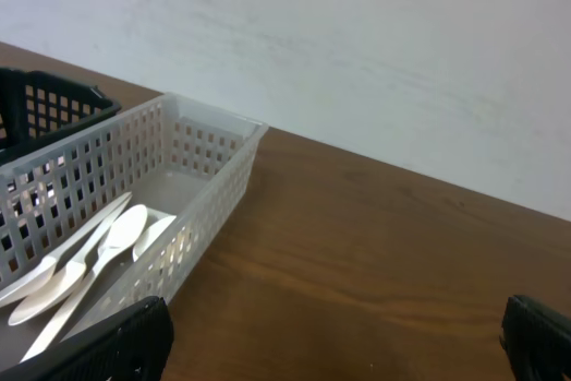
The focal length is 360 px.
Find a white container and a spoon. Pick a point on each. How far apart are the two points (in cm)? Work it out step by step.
White container: at (170, 152), depth ~ 41.6 cm
Spoon: at (129, 225), depth ~ 31.4 cm
Gap in the image plane ~ 7.8 cm
Depth gap = 41.6 - 31.4 = 10.2 cm
Distance = sqrt(gap in the image plane**2 + depth gap**2) = sqrt(7.8**2 + 10.2**2) = 12.8 cm
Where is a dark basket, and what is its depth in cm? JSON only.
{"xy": [41, 107], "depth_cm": 37.3}
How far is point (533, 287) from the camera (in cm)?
43.7
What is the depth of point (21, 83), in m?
0.341
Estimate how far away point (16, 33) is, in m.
0.603
